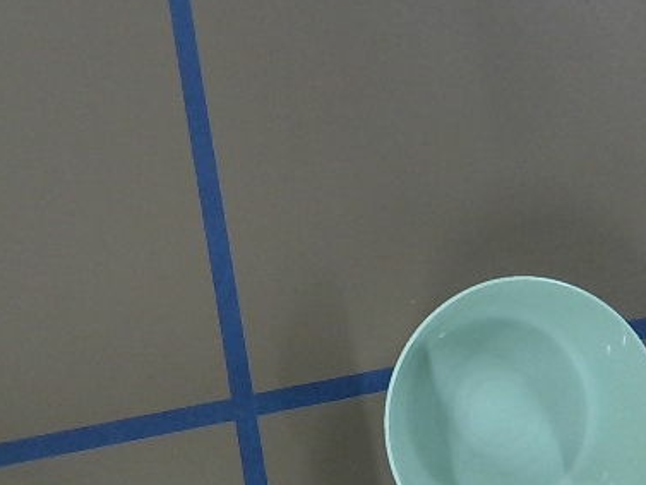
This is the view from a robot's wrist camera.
Question: Say the depth of the point at (499, 453). Measure in millimeters. Roughly is fine. Tell me briefly.
Answer: The distance between the lens and the point at (499, 453) is 369 mm.

Question: Say the depth of the point at (420, 287). Measure in millimeters. Roughly is fine. Tell me briefly.
Answer: The distance between the lens and the point at (420, 287) is 375 mm.

Question: Say the depth of the point at (124, 180). Measure in millimeters. Roughly is fine. Tell me briefly.
Answer: The distance between the lens and the point at (124, 180) is 370 mm.

Question: Say the depth of the point at (561, 74). Measure in millimeters. Roughly is fine. Tell me briefly.
Answer: The distance between the lens and the point at (561, 74) is 389 mm.

Question: Say the depth of the point at (45, 410). Measure in millimeters. Roughly is fine. Tell me briefly.
Answer: The distance between the lens and the point at (45, 410) is 357 mm.

Question: Say the depth of the point at (0, 62). Measure in millimeters. Roughly is fine. Tell me briefly.
Answer: The distance between the lens and the point at (0, 62) is 371 mm.

